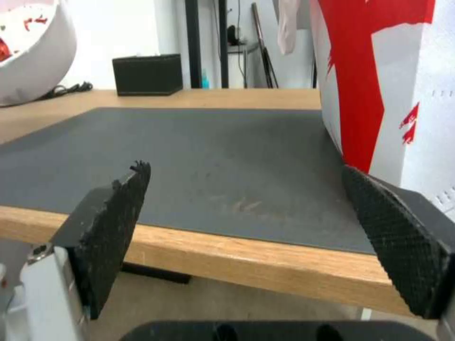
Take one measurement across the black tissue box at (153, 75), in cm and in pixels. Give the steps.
True size ≈ 22.5 cm
Endpoints: (115, 78), (181, 74)
Size in the image = √((181 − 115)² + (78 − 74)²) = 66 px
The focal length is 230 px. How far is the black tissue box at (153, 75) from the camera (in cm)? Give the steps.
Depth = focal length × true size ÷ size in the image = 230 × 22.5 ÷ 66 = 78.4 cm
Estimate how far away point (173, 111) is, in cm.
59.6
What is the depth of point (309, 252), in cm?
21.3
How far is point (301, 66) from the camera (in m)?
2.77
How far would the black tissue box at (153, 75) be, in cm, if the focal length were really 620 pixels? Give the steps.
Depth = focal length × true size ÷ size in the image = 620 × 22.5 ÷ 66 = 211.4 cm
